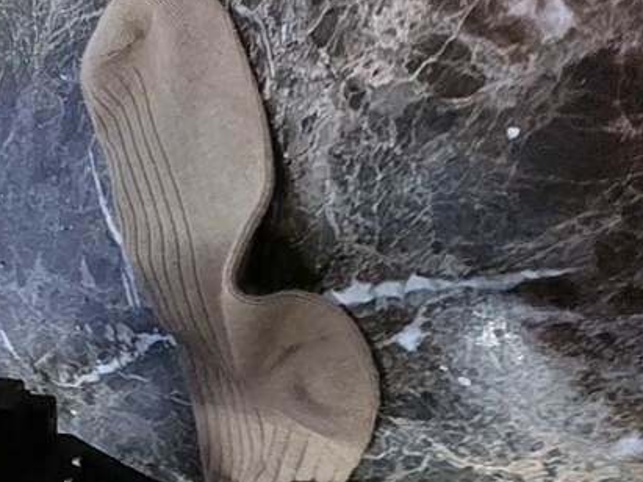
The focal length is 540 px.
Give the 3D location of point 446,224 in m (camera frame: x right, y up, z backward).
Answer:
(0.031, 0.004, -0.129)

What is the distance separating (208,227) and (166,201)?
0.022 meters

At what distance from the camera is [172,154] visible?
0.175 meters

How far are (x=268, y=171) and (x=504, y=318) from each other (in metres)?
0.076

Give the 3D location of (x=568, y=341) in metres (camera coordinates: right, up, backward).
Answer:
(0.059, -0.023, -0.117)

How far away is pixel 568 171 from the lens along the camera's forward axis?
4.29 inches

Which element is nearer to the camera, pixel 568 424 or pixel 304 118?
pixel 568 424

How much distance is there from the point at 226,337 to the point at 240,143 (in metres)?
0.064

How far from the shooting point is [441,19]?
116mm

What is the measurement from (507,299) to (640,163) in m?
0.045

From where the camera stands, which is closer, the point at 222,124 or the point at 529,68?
the point at 529,68

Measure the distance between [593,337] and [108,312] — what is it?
199mm

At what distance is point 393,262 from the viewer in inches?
5.51

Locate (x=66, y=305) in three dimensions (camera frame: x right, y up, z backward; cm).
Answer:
(-13.2, -3.3, -25.5)

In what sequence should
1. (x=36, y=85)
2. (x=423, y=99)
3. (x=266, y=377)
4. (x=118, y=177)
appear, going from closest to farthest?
(x=423, y=99), (x=266, y=377), (x=118, y=177), (x=36, y=85)

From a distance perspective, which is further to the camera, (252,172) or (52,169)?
(52,169)

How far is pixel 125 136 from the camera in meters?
0.183

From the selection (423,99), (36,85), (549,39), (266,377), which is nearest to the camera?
(549,39)

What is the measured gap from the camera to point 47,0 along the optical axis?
20.5 centimetres

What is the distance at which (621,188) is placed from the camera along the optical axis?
10.3 centimetres

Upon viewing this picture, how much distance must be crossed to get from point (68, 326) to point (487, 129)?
0.234 metres

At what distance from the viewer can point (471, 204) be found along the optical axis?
0.407 feet

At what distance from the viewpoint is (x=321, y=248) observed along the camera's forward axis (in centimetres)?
15.3
